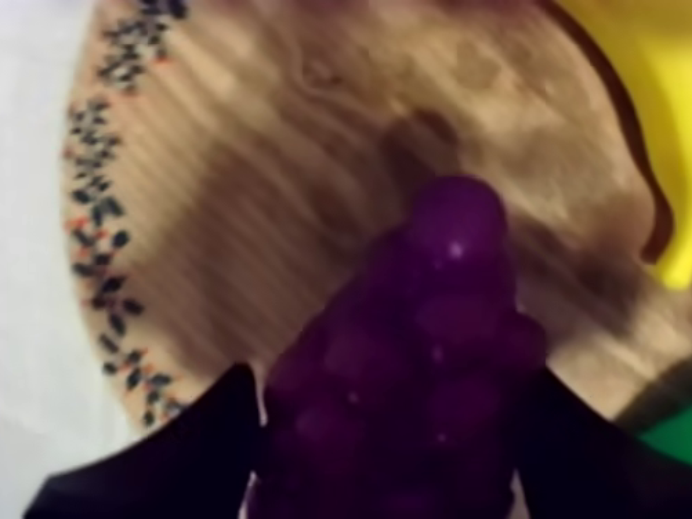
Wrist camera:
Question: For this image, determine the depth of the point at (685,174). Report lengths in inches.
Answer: 3.8 inches.

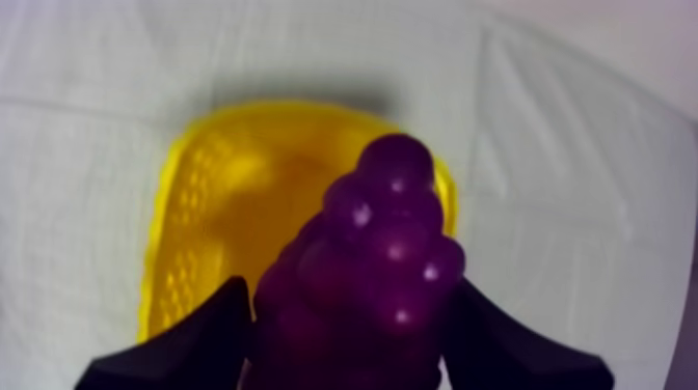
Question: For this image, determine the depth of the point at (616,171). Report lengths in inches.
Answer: 15.0 inches.

